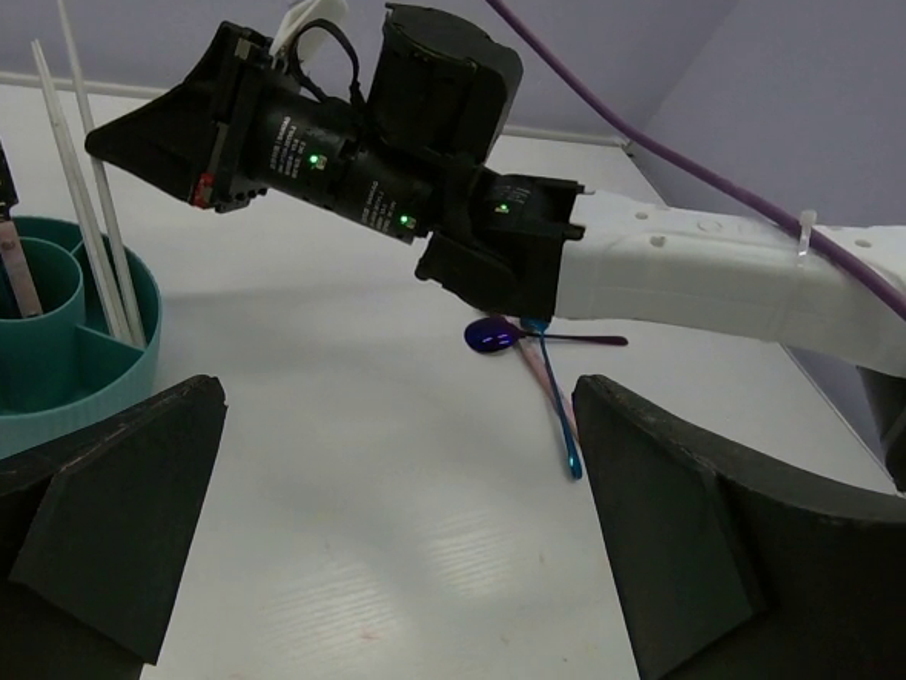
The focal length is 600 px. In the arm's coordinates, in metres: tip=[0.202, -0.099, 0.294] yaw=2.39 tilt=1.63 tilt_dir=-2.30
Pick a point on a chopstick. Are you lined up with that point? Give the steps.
Chopstick: pixel (103, 277)
Spot straight below the gripper: (241, 660)
Error right in the image ~ -0.136 m
Error up in the image ~ 0.191 m
Image right, in the arm's axes = (cos(yaw), sin(yaw)) = (cos(2.39), sin(2.39)) = (-0.731, 0.683)
Image up, in the arm's axes = (-sin(yaw), cos(yaw)) = (-0.683, -0.731)
Move = error right * image right + error up * image up = -0.136 * (-0.731, 0.683) + 0.191 * (-0.683, -0.731) = (-0.031, -0.233) m
Target = tip + move = (0.202, -0.099) + (-0.031, -0.233) = (0.171, -0.332) m
Length of the move = sqrt((-0.031)**2 + (-0.233)**2) = 0.235 m
Lined up (within 0.02 m)? 0.235 >= 0.02, so no
